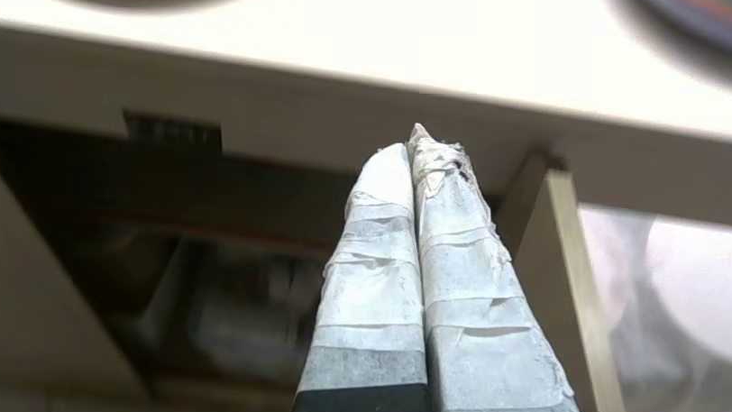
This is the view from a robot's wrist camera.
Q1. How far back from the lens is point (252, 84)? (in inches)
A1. about 13.3 inches

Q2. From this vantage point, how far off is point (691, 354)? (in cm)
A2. about 73.0 centimeters

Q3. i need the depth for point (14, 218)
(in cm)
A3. about 49.5 centimeters

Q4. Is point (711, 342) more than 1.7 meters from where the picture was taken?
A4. no

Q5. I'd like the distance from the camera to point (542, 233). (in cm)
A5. about 35.7 centimeters

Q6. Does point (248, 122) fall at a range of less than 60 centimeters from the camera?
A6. yes

